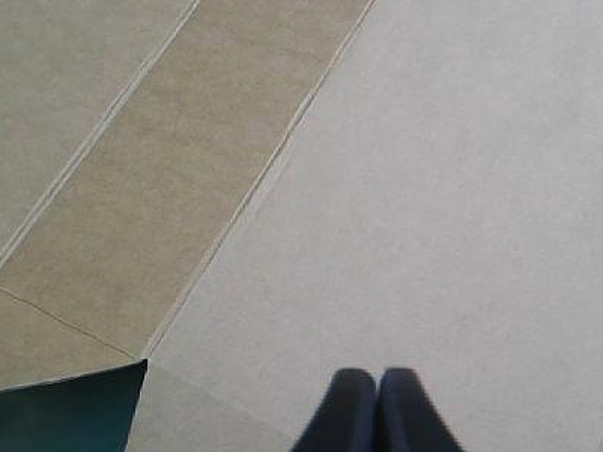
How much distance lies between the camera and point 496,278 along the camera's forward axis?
1.072 feet

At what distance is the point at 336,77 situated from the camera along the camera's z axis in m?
0.382

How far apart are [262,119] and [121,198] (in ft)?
0.259

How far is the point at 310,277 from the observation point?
0.339 m

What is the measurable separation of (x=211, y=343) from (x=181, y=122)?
0.386 feet

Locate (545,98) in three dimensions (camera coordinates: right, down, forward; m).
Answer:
(0.121, -0.064, 0.362)

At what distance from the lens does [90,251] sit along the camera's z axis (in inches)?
14.16

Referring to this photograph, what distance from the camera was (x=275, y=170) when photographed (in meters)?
0.364

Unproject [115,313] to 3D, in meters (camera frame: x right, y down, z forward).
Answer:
(-0.084, 0.039, 0.345)

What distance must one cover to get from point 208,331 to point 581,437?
16.5 cm

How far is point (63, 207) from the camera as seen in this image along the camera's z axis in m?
0.371

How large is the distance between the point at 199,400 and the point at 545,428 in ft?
0.478

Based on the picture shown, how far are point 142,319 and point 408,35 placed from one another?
0.196 metres

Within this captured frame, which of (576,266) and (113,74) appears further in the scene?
(113,74)

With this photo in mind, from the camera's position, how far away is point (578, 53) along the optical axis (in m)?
0.370

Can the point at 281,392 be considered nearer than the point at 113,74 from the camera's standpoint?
Yes

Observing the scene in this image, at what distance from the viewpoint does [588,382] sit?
11.93 inches

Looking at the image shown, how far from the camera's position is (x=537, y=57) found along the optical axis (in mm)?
372

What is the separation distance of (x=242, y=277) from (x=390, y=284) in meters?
0.068

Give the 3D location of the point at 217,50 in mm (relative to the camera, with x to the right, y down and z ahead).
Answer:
(-44, -93, 399)
